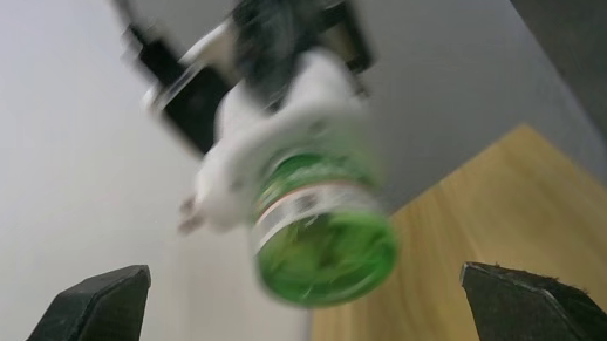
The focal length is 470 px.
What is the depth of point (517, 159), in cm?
44.5
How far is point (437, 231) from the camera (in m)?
0.474
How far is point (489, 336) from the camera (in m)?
0.093
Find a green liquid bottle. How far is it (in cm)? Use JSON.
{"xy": [301, 205], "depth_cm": 12.4}
